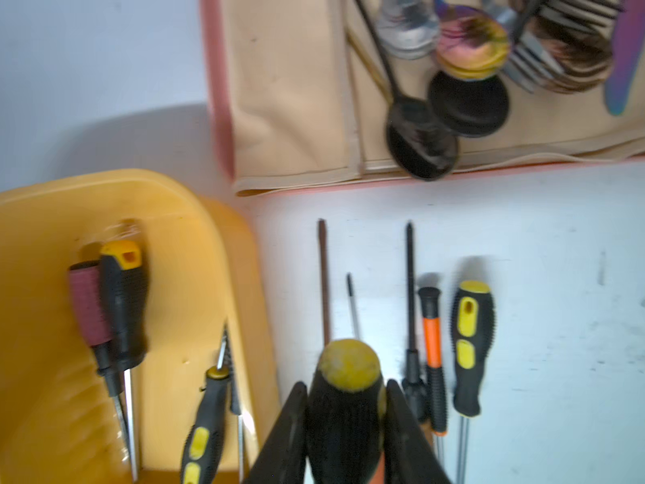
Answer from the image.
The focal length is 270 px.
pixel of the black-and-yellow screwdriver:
(346, 414)
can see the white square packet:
no
